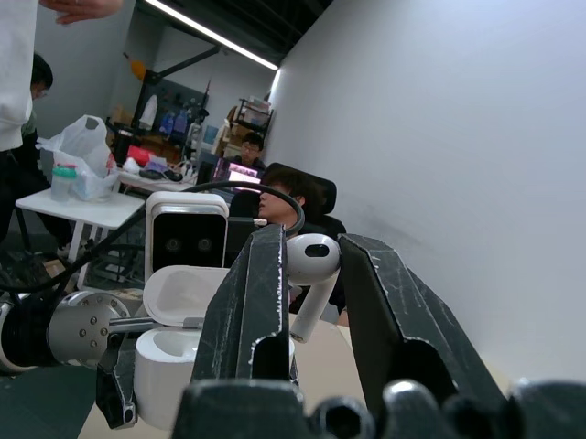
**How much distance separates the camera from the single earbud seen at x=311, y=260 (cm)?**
about 10.0 centimeters

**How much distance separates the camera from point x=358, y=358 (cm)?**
about 8.1 centimeters

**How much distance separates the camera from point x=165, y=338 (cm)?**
about 14.7 centimeters

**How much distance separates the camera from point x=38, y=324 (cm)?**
about 27.8 centimeters

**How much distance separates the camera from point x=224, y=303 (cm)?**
about 6.7 centimeters

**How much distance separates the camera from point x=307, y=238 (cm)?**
about 10.4 centimeters

